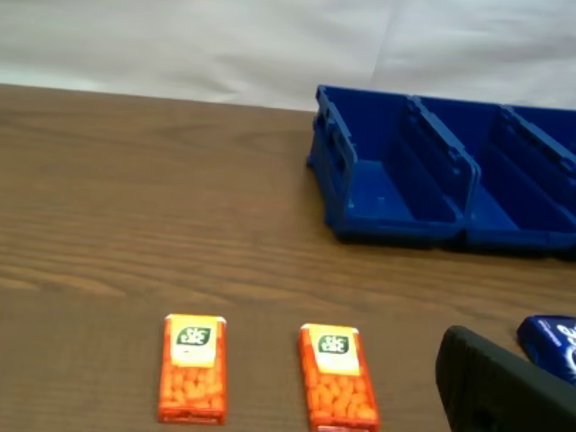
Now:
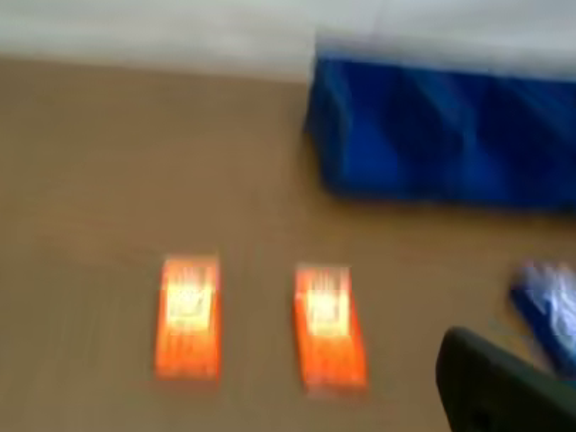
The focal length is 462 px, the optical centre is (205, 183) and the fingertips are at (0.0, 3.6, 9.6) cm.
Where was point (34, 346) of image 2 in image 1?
[31, 389]
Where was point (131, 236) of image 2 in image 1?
[130, 274]
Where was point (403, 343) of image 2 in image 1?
[416, 386]
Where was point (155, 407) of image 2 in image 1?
out of view
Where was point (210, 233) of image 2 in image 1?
[211, 272]
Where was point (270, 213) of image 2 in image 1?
[274, 251]
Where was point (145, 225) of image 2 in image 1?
[145, 262]
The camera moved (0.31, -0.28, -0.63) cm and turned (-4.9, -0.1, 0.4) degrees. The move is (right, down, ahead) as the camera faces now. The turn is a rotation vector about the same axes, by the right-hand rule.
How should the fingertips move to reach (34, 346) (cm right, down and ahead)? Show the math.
Match in image 1: (31, 389)
Lens distortion: small
Without the rotation = (31, 389) rotated by (4.9, 0.1, -0.4) degrees = (39, 344)
Parallax in x = 39 - 34 = 5 px, too small to triangulate
Depth by eye ≈ 25.9 cm
Right of the camera = (x - centre x) * depth / focal length = (34 - 205) * 25.9 / 462 = -9.6 cm
Down from the camera = (y - centre y) * depth / focal length = (346 - 183) * 25.9 / 462 = 9.1 cm
Offset = (right, down, depth) - fingertips = (-9.6, 9.1, 25.9) - (0.0, 3.6, 9.6) = (-9.6, 5.5, 16.3) cm
Would closing now pinch that exact spot? no
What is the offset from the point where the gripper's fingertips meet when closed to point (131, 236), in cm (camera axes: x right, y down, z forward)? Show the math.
Match in image 1: (130, 274)
Lens distortion: small
Without the rotation = (130, 274) rotated by (4.9, 0.1, -0.4) degrees = (132, 234)
Parallax in y = 234 - 236 = -2 px, too small to triangulate
Depth by eye ≈ 33.0 cm
Right of the camera = (x - centre x) * depth / focal length = (131 - 205) * 33.0 / 462 = -5.3 cm
Down from the camera = (y - centre y) * depth / focal length = (236 - 183) * 33.0 / 462 = 3.8 cm
Offset = (right, down, depth) - fingertips = (-5.3, 3.8, 33.0) - (0.0, 3.6, 9.6) = (-5.3, 0.2, 23.4) cm
Would closing now pinch that exact spot? no
